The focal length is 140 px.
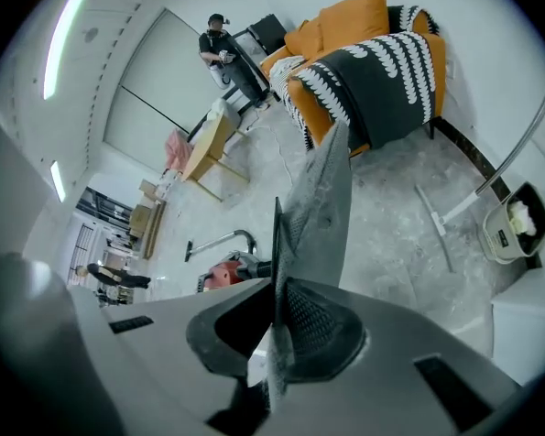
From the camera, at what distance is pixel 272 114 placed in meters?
1.53

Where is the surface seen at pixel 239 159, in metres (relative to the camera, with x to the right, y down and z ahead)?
(-0.391, -0.683, 1.538)

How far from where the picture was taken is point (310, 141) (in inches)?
22.24

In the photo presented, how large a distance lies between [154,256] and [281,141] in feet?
12.59

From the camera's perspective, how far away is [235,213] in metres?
1.19

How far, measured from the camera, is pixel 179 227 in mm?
2061

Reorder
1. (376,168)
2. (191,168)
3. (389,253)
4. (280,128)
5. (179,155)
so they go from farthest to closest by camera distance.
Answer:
1. (179,155)
2. (280,128)
3. (191,168)
4. (376,168)
5. (389,253)

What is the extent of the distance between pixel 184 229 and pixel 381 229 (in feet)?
7.40

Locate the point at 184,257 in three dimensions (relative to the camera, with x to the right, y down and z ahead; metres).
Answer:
(-1.124, 0.515, 1.590)

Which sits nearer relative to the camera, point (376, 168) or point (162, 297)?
point (376, 168)

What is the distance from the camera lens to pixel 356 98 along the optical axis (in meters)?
0.29

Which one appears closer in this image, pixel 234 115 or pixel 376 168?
pixel 376 168

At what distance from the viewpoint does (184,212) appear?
84.74 inches

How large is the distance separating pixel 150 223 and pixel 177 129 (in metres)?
2.99

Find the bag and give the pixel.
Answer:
(321, 201)

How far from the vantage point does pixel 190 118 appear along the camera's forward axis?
2.38 metres

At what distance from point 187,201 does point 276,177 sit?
1.99 m

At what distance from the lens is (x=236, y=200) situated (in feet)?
4.12
